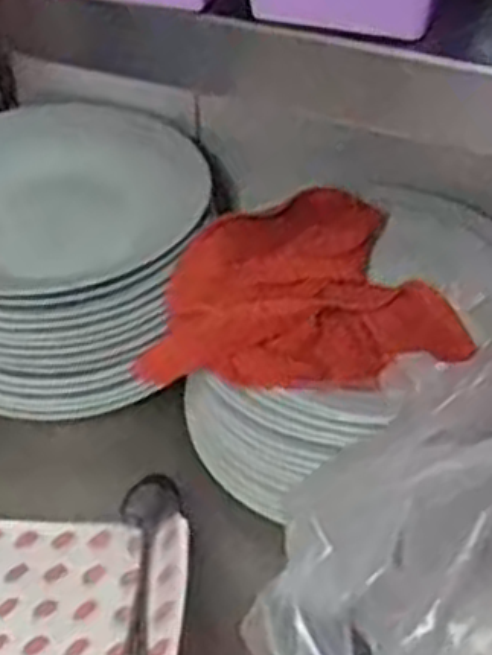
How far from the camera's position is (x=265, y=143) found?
0.81 meters

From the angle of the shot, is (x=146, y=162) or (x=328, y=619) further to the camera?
(x=146, y=162)

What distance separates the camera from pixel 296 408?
64.6 centimetres

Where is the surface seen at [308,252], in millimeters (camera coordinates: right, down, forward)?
(39, -47, 678)

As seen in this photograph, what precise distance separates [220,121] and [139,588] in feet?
1.12

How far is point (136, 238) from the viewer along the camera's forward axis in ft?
2.93

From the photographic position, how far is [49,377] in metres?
0.78

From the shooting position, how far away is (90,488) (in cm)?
87.6

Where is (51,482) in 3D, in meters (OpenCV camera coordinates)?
(-0.155, 0.123, 0.879)

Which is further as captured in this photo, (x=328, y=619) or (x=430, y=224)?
(x=430, y=224)

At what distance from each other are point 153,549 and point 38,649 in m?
0.10

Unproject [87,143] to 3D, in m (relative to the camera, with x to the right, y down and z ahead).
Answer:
(-0.126, -0.147, 0.868)

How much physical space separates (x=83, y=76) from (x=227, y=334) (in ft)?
0.99

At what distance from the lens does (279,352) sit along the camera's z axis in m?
0.65

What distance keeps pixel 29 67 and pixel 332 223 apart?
30.6cm

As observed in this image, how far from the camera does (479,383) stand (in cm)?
45.4

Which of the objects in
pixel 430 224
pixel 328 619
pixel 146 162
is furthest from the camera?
pixel 146 162

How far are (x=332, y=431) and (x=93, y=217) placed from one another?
34.1 centimetres

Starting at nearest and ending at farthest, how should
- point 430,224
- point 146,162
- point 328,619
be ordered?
1. point 328,619
2. point 430,224
3. point 146,162

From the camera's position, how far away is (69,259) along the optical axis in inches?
36.15

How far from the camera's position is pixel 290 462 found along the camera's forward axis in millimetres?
679

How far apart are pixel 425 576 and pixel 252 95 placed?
1.332 ft
